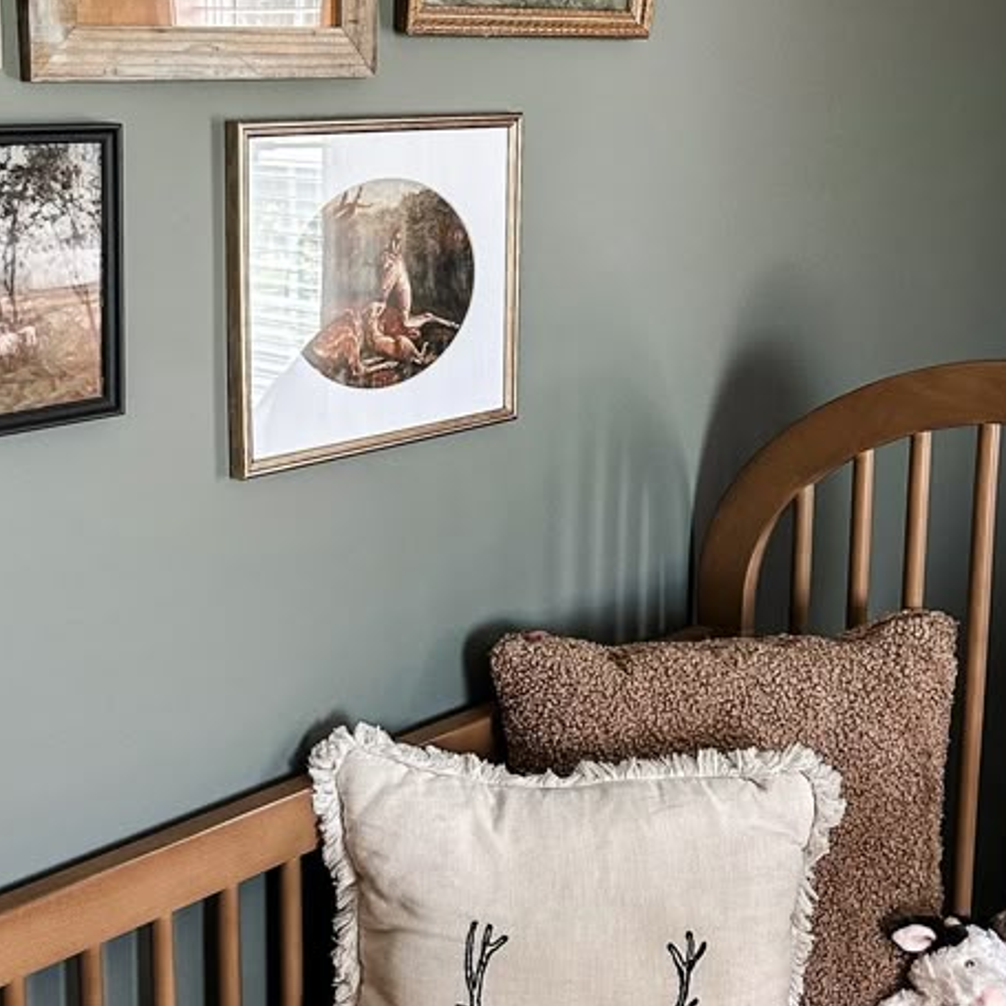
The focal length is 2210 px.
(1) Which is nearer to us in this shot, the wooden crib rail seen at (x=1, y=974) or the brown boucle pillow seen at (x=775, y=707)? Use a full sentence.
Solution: Of the wooden crib rail seen at (x=1, y=974) and the brown boucle pillow seen at (x=775, y=707), nearest the camera position is the wooden crib rail.
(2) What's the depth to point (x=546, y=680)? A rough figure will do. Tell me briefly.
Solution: The picture puts point (x=546, y=680) at a depth of 2.1 metres.
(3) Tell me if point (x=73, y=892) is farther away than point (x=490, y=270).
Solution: no
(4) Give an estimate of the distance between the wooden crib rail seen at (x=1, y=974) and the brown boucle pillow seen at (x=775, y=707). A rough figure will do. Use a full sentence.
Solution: The vector from the wooden crib rail seen at (x=1, y=974) to the brown boucle pillow seen at (x=775, y=707) has a length of 0.8 metres.
